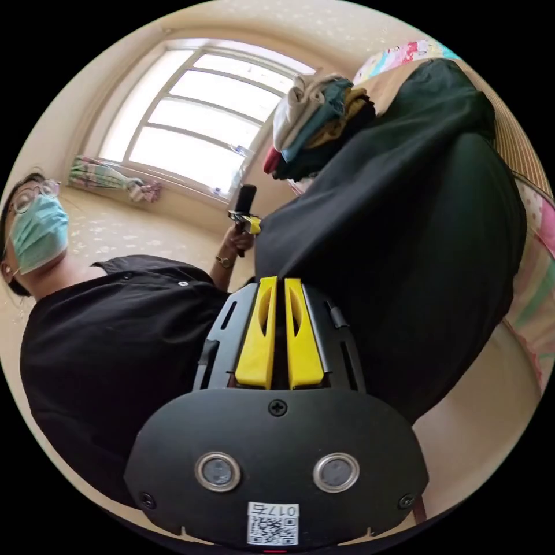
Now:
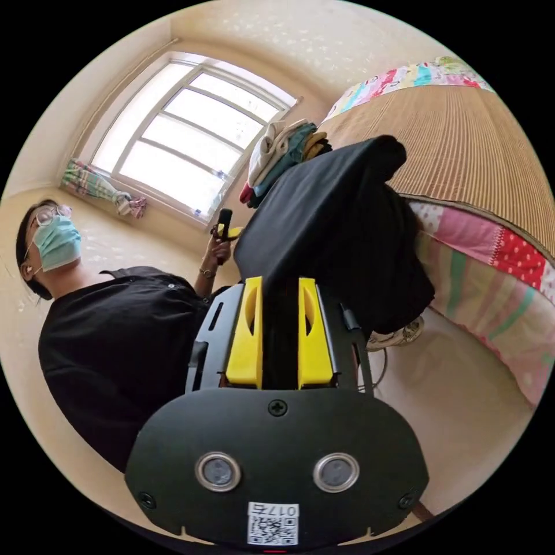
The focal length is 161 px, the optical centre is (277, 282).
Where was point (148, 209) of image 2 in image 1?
[163, 192]
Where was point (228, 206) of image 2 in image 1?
[250, 181]
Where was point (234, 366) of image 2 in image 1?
moved
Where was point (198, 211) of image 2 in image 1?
[217, 190]
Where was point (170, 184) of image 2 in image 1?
[185, 164]
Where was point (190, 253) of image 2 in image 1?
[212, 234]
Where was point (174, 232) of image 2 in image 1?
[193, 214]
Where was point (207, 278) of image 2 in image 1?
[225, 268]
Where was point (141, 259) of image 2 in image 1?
[157, 245]
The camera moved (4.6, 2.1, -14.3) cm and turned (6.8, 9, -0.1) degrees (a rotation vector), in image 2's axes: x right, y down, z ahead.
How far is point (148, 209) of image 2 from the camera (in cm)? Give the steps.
Match in image 1: (163, 192)
Lens distortion: too large to triangulate
Depth by eye ≈ 119.9 cm
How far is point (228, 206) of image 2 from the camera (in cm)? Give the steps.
Match in image 1: (250, 181)
Lens distortion: too large to triangulate
Depth by eye ≈ 148.6 cm
